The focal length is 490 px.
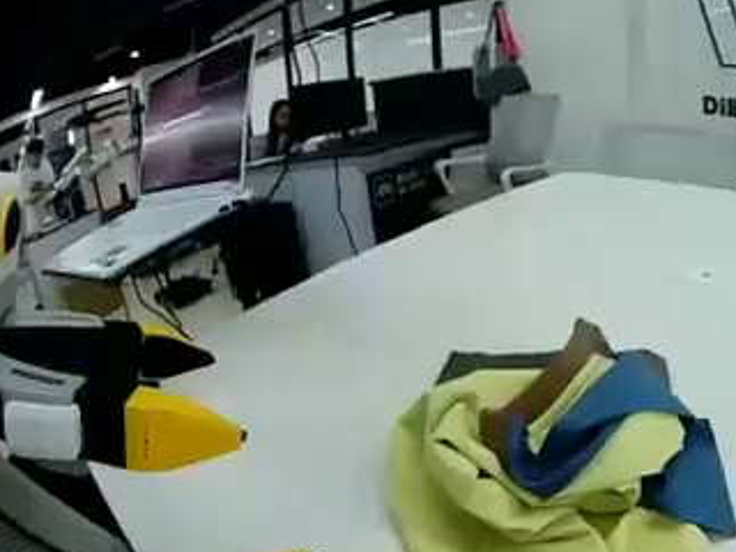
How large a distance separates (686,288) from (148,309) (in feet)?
11.413

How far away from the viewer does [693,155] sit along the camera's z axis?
983 mm

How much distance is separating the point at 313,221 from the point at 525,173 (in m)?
1.111

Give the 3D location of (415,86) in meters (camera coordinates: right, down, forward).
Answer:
(0.280, -1.459, 3.543)

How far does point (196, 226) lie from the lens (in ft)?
2.067

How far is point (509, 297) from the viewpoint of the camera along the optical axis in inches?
20.07

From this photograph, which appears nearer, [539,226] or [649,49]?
[539,226]

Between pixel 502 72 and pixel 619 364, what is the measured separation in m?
2.555

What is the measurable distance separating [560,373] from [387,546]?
147mm

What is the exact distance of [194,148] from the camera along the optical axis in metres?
0.740

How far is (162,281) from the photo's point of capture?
3.757 metres

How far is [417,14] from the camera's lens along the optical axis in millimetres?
3657

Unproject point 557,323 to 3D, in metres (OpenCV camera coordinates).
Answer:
(0.181, 0.044, 0.438)

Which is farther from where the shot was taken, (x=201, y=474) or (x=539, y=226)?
(x=539, y=226)

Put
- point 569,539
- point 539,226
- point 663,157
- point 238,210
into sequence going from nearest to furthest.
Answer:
point 569,539, point 238,210, point 539,226, point 663,157

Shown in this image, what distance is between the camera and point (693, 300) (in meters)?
0.427

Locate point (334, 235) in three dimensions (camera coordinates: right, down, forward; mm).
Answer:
(-176, -206, 2493)

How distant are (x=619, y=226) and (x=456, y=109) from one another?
281.6 centimetres

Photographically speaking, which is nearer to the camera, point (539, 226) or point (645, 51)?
point (539, 226)

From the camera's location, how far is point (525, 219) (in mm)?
790

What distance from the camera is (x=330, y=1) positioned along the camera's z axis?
13.876 feet

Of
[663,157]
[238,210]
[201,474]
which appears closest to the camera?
[201,474]

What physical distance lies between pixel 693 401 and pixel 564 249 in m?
0.365
